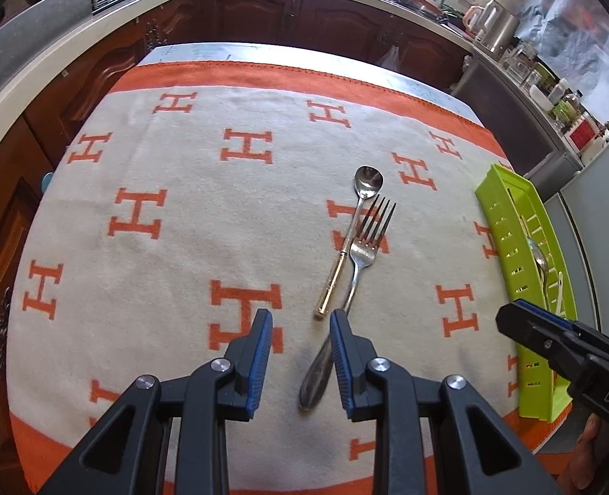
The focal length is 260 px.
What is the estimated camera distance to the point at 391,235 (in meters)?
0.204

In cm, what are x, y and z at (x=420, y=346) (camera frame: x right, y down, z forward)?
(8.6, 7.4, 16.7)

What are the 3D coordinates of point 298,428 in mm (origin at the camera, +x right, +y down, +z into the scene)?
(-3, 110, 128)

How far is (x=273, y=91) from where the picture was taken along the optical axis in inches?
10.28

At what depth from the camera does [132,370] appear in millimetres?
119

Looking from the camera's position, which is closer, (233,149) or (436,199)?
(233,149)

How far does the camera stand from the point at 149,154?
0.189 m

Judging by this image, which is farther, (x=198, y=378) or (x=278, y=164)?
(x=278, y=164)

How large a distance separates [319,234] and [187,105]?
201 mm

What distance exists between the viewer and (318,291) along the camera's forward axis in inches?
6.69

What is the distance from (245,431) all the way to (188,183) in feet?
0.594

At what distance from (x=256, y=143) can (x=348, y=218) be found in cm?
10.7

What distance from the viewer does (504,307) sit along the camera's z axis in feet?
0.361

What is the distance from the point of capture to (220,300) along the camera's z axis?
0.501 feet

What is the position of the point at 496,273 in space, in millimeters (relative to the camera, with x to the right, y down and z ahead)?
(205, 28, 218)

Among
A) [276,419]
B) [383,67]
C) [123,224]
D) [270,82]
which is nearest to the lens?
[276,419]

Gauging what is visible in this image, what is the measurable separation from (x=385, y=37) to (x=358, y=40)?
111mm

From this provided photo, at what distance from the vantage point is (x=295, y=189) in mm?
203

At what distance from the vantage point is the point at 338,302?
16.9 centimetres

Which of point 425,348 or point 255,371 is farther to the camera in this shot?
point 425,348

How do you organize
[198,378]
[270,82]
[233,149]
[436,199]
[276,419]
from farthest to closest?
[270,82], [436,199], [233,149], [276,419], [198,378]

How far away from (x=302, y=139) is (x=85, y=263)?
8.57 inches

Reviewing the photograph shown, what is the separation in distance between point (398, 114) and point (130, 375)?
1.296ft
